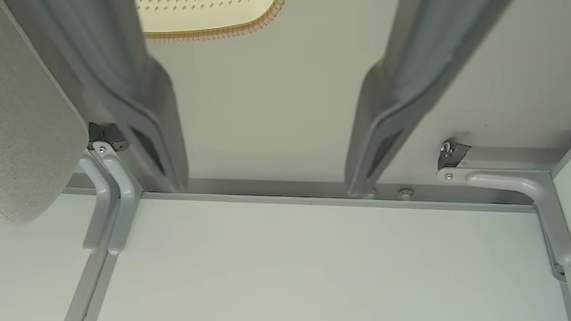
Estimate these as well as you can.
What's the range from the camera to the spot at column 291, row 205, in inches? 36.2 in.
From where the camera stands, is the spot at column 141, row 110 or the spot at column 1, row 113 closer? The spot at column 141, row 110.
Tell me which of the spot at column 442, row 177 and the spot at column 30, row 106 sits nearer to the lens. The spot at column 30, row 106.
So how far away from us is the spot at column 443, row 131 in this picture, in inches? 31.2 in.
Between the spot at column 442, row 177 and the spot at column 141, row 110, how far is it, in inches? 31.2 in.
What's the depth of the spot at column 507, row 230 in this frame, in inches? 32.5 in.
